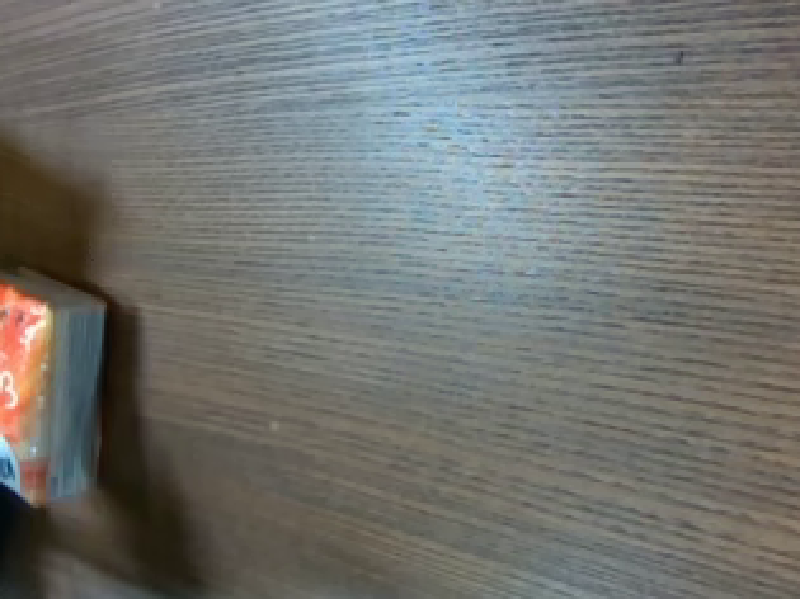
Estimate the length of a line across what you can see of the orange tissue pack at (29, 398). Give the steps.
True span ≈ 7.7 cm
Endpoints: (25, 498), (35, 275)
Span in pixels = √((35 - 25)² + (498 - 275)²) = 223 px
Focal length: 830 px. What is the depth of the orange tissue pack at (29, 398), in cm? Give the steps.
Depth = focal length × true span / span in pixels = 830 × 7.7 / 223 = 28.7 cm
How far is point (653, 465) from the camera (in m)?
0.186
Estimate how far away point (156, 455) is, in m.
0.289
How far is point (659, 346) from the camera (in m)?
0.180
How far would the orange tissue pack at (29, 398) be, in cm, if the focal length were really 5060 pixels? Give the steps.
Depth = focal length × true span / span in pixels = 5060 × 7.7 / 223 = 174.7 cm
